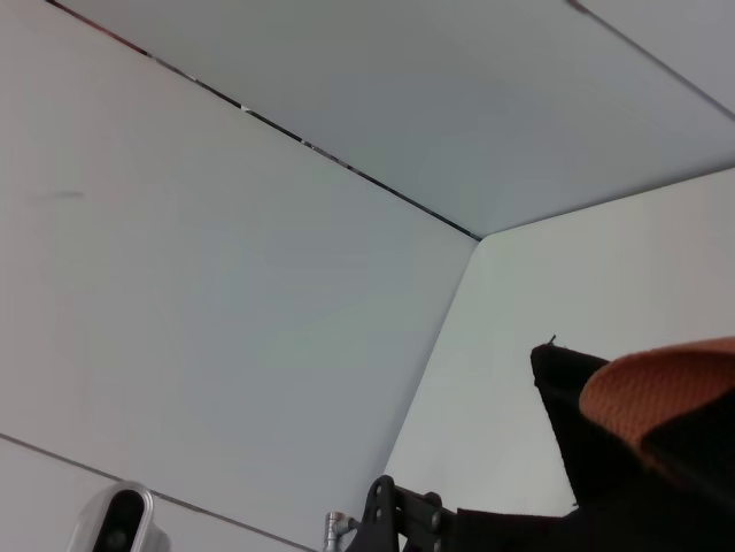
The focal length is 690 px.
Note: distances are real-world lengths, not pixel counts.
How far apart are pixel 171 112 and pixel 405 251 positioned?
30.1cm

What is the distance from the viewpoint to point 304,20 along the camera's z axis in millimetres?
547

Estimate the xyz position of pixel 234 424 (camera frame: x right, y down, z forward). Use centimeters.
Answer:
(-15.0, 15.7, 74.6)

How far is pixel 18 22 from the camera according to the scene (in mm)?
687

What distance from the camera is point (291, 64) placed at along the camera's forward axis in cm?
62.6

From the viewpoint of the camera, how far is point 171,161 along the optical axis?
2.403 feet

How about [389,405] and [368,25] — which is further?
[389,405]

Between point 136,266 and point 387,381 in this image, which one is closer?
point 136,266

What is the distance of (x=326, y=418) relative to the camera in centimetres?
78.2

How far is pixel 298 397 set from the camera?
77.2cm

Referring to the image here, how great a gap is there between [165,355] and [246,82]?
0.291 meters

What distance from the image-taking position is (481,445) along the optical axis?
24.52 inches

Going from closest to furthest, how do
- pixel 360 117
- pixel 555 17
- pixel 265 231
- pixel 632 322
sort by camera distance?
pixel 555 17
pixel 632 322
pixel 360 117
pixel 265 231

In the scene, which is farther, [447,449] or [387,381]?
[387,381]

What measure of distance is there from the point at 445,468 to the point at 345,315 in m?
0.216

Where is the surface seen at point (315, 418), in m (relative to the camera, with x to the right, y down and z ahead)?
(-0.067, 0.157, 0.778)

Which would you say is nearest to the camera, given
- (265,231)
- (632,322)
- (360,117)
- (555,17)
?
(555,17)

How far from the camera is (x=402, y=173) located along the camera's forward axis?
749 mm

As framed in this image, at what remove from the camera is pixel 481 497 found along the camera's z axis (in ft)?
1.928

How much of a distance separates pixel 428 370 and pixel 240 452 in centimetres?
22.7

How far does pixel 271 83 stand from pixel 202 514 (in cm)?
44.5

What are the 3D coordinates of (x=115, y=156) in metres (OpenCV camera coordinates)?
(-0.264, -0.123, 0.713)

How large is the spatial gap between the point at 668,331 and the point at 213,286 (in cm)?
45.9
